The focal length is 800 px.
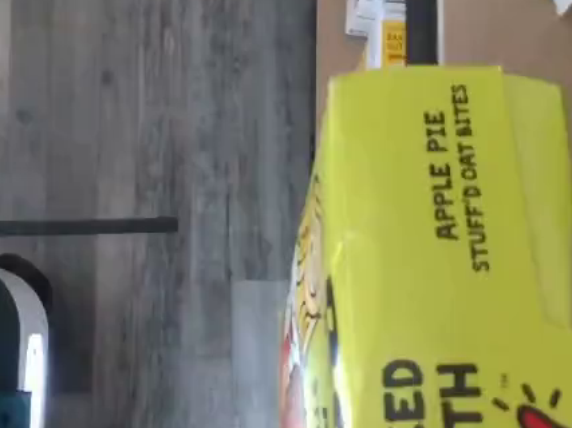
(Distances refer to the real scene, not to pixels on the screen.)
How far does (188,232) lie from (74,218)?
0.481 feet

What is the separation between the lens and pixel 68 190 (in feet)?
3.39

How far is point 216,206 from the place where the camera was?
3.403 feet

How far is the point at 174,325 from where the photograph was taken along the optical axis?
100.7 cm

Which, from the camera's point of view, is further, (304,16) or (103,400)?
(304,16)

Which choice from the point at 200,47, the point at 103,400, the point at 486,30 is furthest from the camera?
the point at 200,47

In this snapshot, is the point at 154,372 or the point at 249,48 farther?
the point at 249,48

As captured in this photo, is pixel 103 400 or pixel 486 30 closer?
pixel 486 30

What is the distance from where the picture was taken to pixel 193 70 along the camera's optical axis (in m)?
1.07

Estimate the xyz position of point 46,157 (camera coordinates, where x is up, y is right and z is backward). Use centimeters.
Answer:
(7.3, -31.0, -104.0)

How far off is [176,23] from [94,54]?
0.379 feet

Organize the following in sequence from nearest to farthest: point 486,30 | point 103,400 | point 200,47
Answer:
point 486,30, point 103,400, point 200,47

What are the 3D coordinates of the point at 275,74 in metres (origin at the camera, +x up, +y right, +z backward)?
(0.185, -0.014, -1.073)

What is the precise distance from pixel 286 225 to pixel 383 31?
325mm

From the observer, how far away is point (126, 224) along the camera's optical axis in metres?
1.03

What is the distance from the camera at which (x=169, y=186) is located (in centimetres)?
104.0

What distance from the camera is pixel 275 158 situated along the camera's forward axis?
3.454ft

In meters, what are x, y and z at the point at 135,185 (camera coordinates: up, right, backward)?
(0.037, -0.194, -1.038)

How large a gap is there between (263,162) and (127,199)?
0.18m

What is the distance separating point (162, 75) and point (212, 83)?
0.217 ft

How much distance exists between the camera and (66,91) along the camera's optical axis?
1.06m

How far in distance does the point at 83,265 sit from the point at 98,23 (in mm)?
324

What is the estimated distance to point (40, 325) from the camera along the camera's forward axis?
735 millimetres
